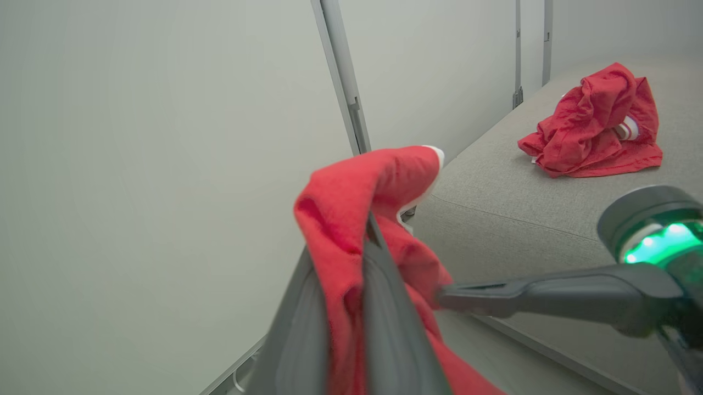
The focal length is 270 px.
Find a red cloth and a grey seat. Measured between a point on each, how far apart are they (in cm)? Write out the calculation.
Red cloth: pixel (574, 144), depth ~ 38.1 cm
Grey seat: pixel (506, 220), depth ~ 41.6 cm
Difference across the image ~ 14.0 cm
Depth difference = 41.6 - 38.1 = 3.5 cm
Distance = sqrt(difference across the image**2 + depth difference**2) = sqrt(14.0**2 + 3.5**2) = 14.4 cm
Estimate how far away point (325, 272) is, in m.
0.067
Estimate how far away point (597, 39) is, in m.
1.116
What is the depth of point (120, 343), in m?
0.454
